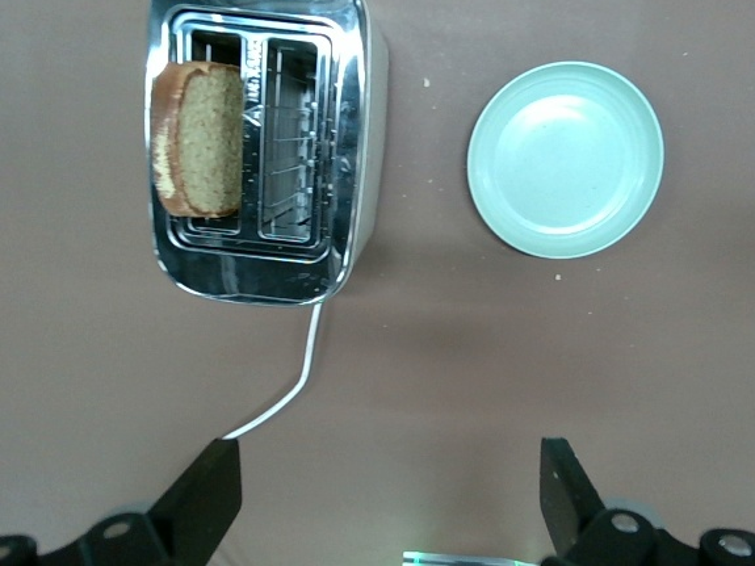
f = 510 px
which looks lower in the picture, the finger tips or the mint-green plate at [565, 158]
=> The finger tips.
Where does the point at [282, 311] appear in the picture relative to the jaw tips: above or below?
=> Above.
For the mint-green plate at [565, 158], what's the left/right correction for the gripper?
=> 6.2 in right.
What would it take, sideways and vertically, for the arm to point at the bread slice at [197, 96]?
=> 5.3 in left and 5.9 in up.
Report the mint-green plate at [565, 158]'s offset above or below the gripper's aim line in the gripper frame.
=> 5.2 in up.
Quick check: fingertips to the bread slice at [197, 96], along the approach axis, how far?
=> 6.8 in.
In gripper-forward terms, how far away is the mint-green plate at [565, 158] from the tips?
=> 15.0 in.
